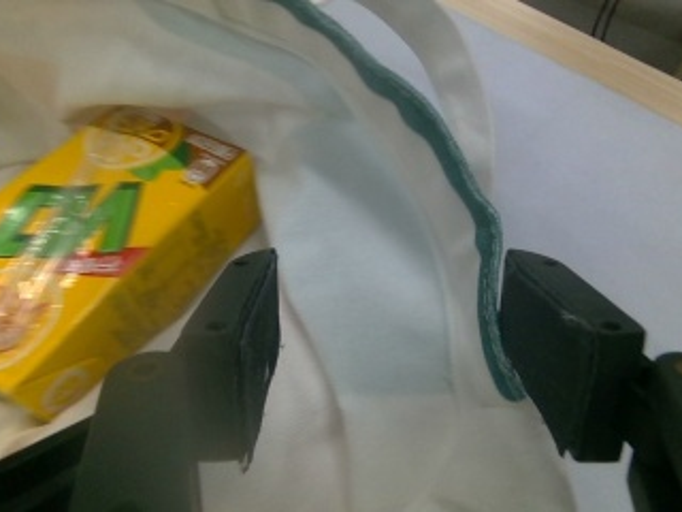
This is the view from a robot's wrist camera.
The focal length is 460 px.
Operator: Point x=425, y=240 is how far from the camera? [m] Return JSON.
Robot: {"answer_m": 0.137}
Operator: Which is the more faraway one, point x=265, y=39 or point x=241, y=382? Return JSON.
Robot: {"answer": "point x=265, y=39"}
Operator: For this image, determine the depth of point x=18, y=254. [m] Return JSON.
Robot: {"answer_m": 0.145}
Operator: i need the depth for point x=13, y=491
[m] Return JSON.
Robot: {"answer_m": 0.058}
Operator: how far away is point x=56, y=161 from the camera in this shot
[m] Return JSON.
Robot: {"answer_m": 0.169}
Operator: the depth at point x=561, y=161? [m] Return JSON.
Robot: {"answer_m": 0.222}
